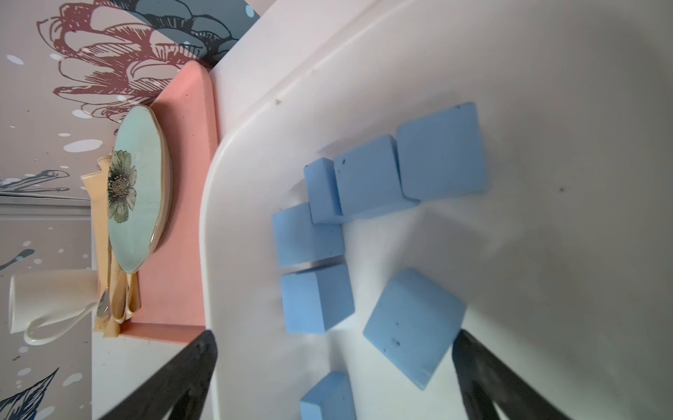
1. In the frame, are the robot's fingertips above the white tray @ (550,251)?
no
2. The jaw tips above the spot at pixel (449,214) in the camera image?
no
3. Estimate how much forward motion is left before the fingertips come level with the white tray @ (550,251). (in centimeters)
about 1.5cm
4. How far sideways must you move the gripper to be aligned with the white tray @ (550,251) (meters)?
0.085m to the right
